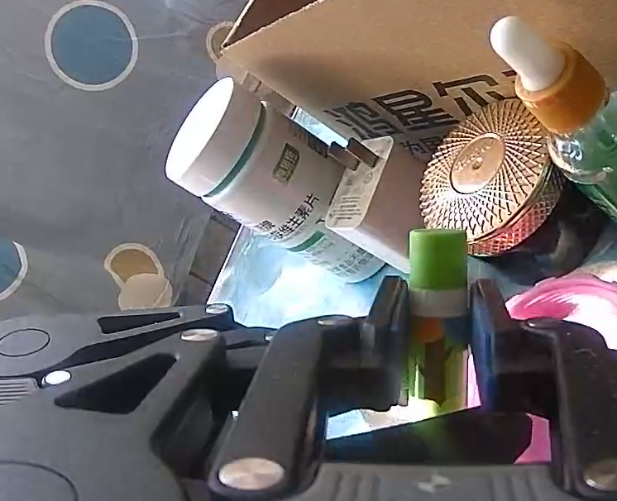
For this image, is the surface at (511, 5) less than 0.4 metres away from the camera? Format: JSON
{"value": true}

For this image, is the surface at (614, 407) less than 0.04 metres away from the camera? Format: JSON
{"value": false}

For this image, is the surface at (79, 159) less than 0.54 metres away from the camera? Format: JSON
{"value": false}

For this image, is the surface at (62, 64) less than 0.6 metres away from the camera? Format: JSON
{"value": false}

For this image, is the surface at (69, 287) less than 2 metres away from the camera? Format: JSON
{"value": true}

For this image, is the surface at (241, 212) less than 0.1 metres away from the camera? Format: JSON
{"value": false}

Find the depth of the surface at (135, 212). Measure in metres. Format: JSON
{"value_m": 1.38}

